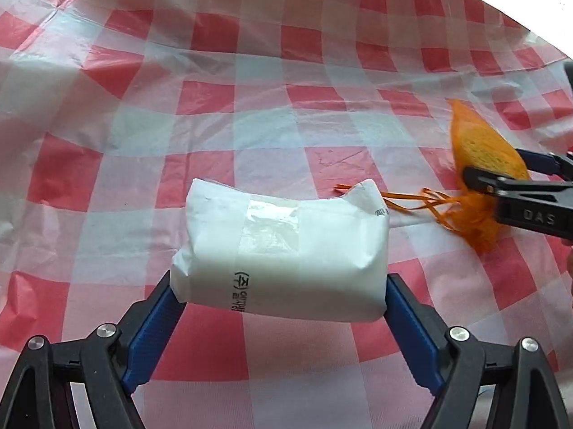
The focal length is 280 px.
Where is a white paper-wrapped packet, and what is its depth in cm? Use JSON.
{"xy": [287, 248], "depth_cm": 9.5}
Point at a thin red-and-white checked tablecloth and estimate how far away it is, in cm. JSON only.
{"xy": [106, 113], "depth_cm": 19.7}
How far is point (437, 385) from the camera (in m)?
0.055
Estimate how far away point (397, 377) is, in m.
0.115
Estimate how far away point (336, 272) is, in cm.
9.2
